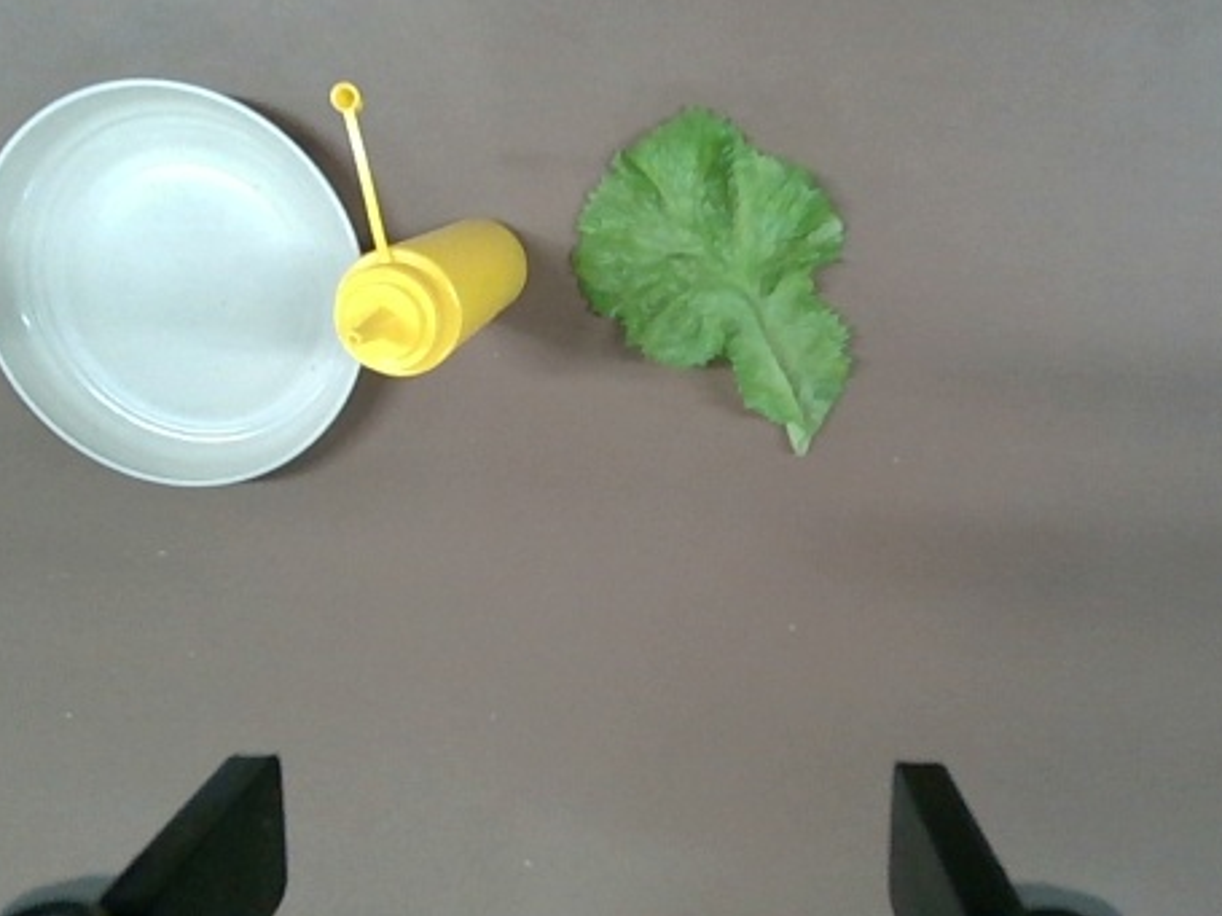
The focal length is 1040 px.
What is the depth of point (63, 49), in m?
0.502
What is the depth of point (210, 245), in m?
0.516
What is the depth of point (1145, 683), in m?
0.549
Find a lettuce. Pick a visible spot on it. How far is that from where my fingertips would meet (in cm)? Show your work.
Where the fingertips would meet: at (596, 786), depth ≈ 16.4 cm
Lettuce: at (707, 235), depth ≈ 49.2 cm
Ahead = object depth - fingertip depth = 49.2 - 16.4 = 32.8 cm
Right of the fingertips ≈ 3.1 cm
Down from the fingertips ≈ -14.1 cm
Total distance = √(ahead² + right² + down²) = √(32.8² + 3.1² + (-14.1)²) = 35.8 cm
